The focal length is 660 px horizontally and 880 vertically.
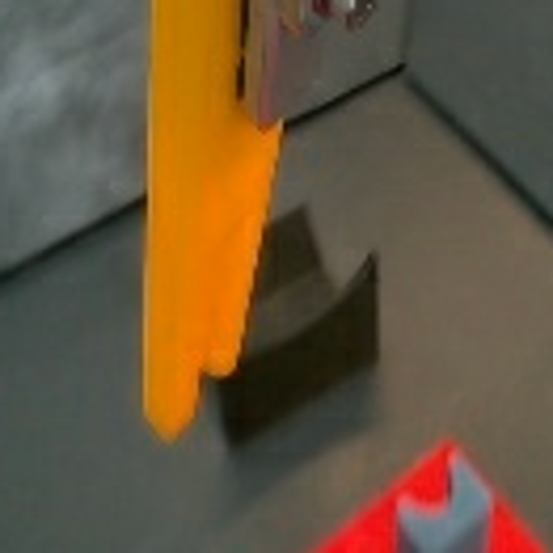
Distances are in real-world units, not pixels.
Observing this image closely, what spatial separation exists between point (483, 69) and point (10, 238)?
44.6 cm

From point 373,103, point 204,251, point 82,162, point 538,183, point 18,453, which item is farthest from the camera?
point 373,103

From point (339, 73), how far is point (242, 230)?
514 millimetres

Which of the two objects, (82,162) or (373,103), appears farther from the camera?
(373,103)

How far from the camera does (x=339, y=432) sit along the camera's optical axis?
1.525 feet

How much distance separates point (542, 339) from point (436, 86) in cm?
23.4

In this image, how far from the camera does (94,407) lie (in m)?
0.496

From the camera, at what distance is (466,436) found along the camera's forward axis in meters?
0.454

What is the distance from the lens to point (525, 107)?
0.577m

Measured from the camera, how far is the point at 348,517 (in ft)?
1.416

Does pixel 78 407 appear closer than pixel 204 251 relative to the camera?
No

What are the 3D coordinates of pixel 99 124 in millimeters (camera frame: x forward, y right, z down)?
(605, -167, -107)

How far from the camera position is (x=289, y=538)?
42.7 cm

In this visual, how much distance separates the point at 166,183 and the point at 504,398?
369 mm

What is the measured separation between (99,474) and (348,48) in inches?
15.76

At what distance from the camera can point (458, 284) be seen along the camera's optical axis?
52.6 cm

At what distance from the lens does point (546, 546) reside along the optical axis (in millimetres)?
411

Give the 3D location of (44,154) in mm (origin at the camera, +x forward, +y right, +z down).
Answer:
(591, -215, -85)

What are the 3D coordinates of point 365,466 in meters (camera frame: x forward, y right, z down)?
(0.449, 0.056, 0.091)

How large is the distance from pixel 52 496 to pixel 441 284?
309mm

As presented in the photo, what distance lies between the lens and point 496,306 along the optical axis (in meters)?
0.511

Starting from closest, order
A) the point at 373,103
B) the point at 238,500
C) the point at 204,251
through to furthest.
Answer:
the point at 204,251, the point at 238,500, the point at 373,103

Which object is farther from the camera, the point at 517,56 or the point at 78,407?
the point at 517,56
